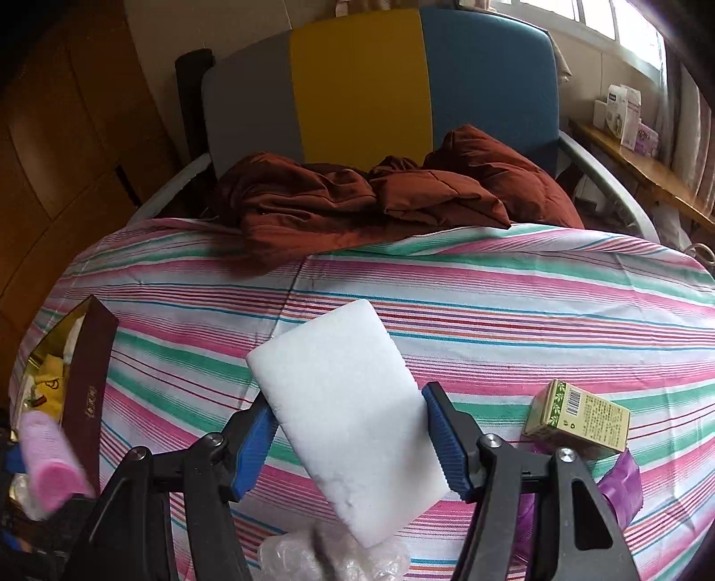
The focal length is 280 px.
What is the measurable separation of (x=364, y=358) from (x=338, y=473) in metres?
0.05

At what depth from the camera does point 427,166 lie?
0.45m

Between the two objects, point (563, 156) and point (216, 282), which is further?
point (563, 156)

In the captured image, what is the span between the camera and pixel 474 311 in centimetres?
19.6

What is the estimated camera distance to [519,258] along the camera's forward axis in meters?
0.22

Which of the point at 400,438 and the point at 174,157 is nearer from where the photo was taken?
the point at 400,438

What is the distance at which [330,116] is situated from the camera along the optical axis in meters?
0.62

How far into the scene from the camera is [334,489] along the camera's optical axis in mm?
87

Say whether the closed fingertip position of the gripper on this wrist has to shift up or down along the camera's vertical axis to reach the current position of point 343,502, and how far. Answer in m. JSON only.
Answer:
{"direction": "down", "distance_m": 0.035}

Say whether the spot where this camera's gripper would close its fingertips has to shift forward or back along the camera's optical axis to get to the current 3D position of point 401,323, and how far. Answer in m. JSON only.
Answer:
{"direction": "forward", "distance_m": 0.071}

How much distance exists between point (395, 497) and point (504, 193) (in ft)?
1.35

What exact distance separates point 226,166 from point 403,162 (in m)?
0.69

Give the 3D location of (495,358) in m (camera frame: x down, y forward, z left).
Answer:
(0.032, 0.171, -0.101)

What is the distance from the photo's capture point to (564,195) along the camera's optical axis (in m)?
0.35

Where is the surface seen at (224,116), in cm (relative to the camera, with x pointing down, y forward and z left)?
(-65.2, 67.1, 42.5)

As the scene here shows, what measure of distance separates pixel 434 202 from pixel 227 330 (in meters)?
0.21

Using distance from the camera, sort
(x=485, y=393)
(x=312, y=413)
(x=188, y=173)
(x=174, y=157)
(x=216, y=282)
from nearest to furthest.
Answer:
(x=312, y=413)
(x=485, y=393)
(x=216, y=282)
(x=188, y=173)
(x=174, y=157)

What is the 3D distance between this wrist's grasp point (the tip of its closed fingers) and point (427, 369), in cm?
6.8

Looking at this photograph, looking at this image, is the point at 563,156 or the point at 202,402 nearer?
the point at 202,402

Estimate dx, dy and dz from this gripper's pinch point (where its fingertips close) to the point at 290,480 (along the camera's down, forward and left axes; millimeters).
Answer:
(66, 12, 38)

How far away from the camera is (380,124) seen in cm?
60.6

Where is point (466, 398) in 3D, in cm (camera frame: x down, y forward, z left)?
(5.6, 15.9, -7.4)

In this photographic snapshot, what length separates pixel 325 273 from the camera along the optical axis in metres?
0.24

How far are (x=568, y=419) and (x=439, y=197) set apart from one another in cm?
19.9

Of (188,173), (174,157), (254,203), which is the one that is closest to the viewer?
(254,203)

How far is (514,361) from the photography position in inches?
6.57

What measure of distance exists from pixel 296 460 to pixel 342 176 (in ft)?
0.84
